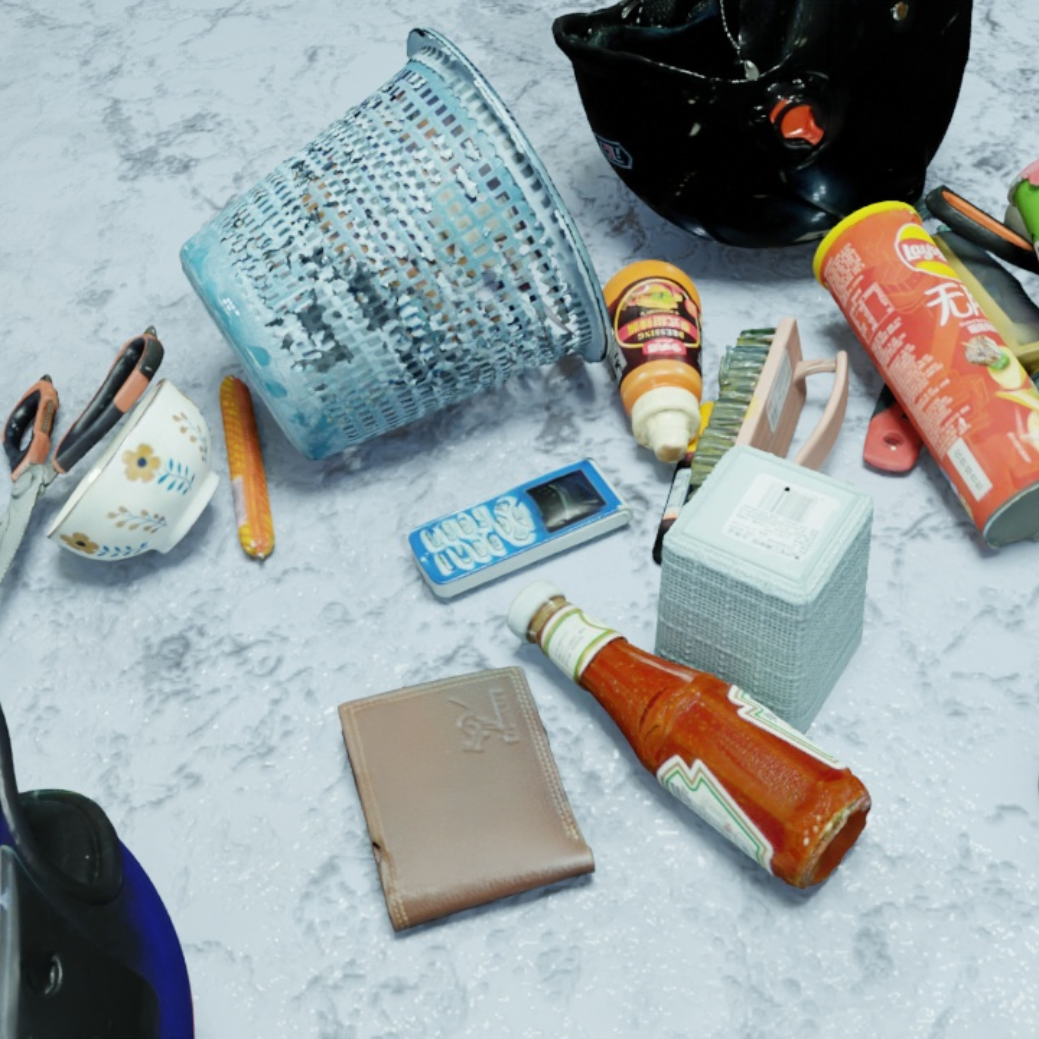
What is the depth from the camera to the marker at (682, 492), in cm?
78.4
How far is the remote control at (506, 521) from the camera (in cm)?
76.3
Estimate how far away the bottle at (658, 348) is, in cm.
81.4
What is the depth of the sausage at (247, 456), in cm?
81.9
